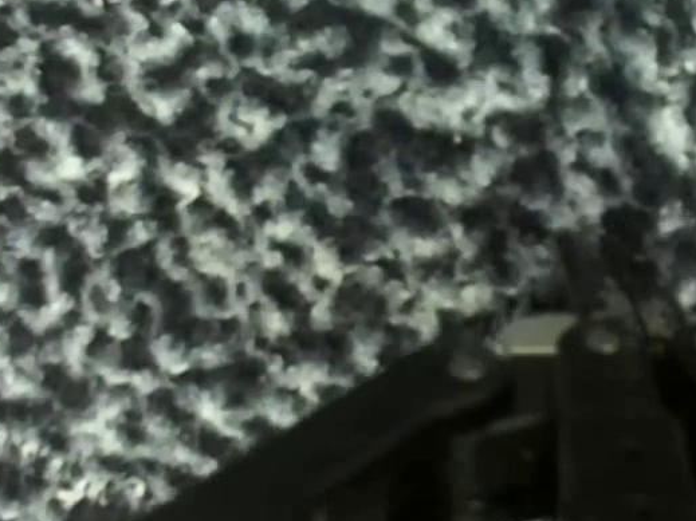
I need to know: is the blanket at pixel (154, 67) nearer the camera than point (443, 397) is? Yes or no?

No.

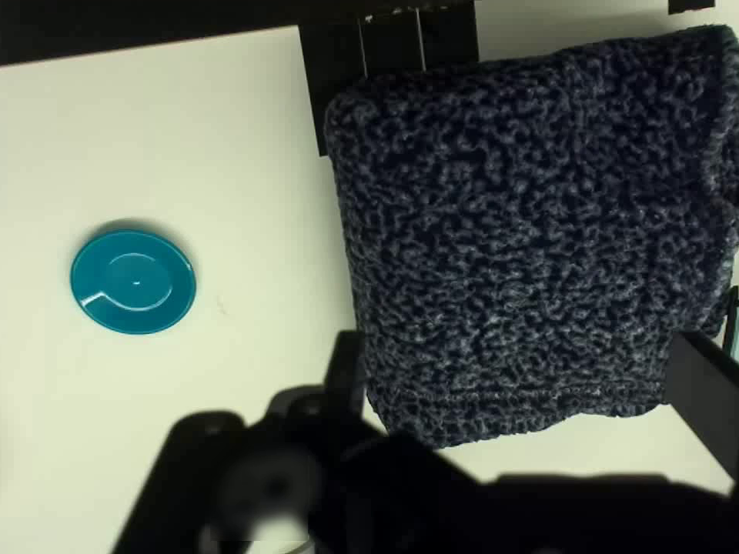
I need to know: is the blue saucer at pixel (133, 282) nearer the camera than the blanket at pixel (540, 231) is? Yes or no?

No.

